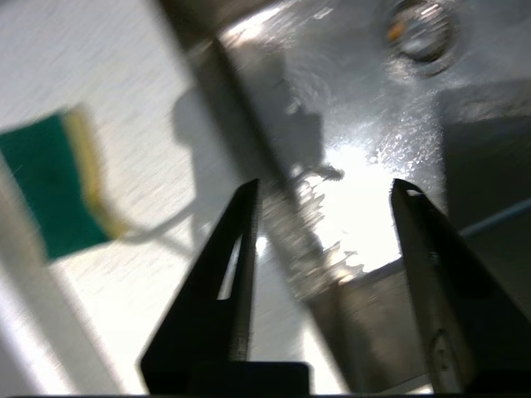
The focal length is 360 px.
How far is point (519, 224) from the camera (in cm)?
46.9
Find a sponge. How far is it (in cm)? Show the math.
Location: (48, 152)
Edge pixels: (36, 121), (85, 248)
Apparent size = sqrt((85 - 36)^2 + (248 - 121)^2) = 136 px
True size: about 9.3 cm
Depth = focal length * true size / apparent size = 360 * 9.3 / 136 = 24.6 cm
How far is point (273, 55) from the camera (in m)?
0.47
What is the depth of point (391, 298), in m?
0.48
